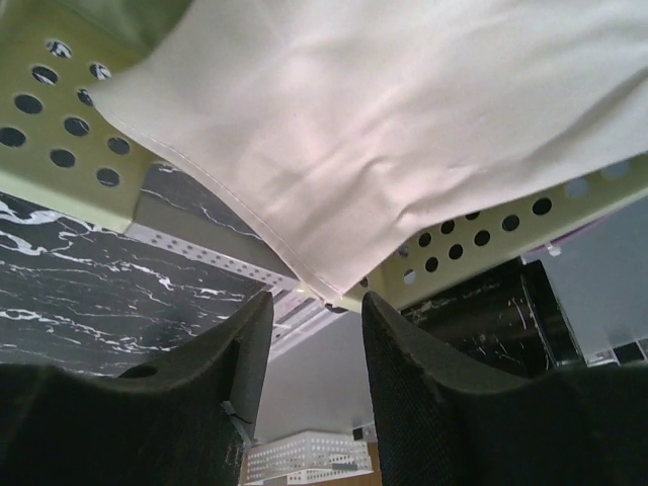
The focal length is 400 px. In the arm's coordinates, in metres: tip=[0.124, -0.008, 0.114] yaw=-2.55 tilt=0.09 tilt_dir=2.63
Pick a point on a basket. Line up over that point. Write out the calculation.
Basket: pixel (61, 123)
Spot straight below the gripper: (315, 228)
Error right in the image ≈ -0.089 m
Error up in the image ≈ 0.044 m
Image right, in the arm's axes = (cos(yaw), sin(yaw)) = (cos(-2.55), sin(-2.55)) = (-0.830, -0.558)
Image up, in the arm's axes = (-sin(yaw), cos(yaw)) = (0.558, -0.830)
Move = error right * image right + error up * image up = -0.089 * (-0.830, -0.558) + 0.044 * (0.558, -0.830) = (0.098, 0.013) m
New position = tip + move = (0.124, -0.008) + (0.098, 0.013) = (0.222, 0.005) m
Length of the move = sqrt(0.098^2 + 0.013^2) = 0.099 m
Lined up already (within 0.02 m)? 0.099 >= 0.02, so no
